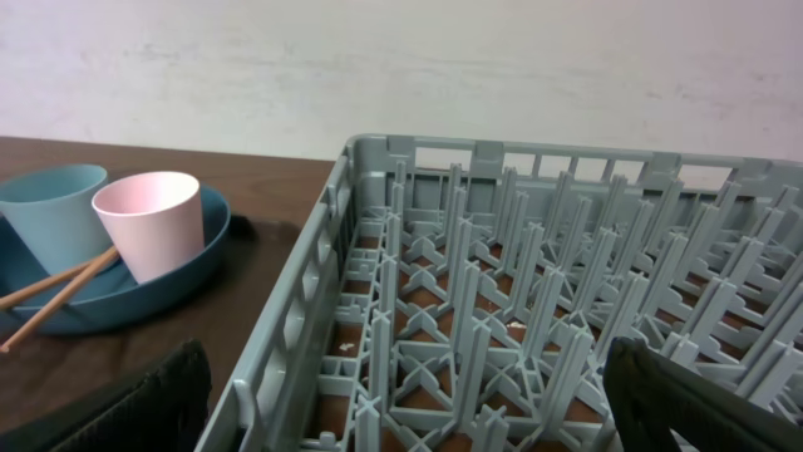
Question: If the pale pink cup were moved farther out on its current side of the gripper, which way would it go in the image, right or left?
(a) left
(b) right
Answer: a

Question: Is nudging the pale pink cup to the right in the camera frame the way to close the gap between it and the gripper?
(a) no
(b) yes
Answer: b

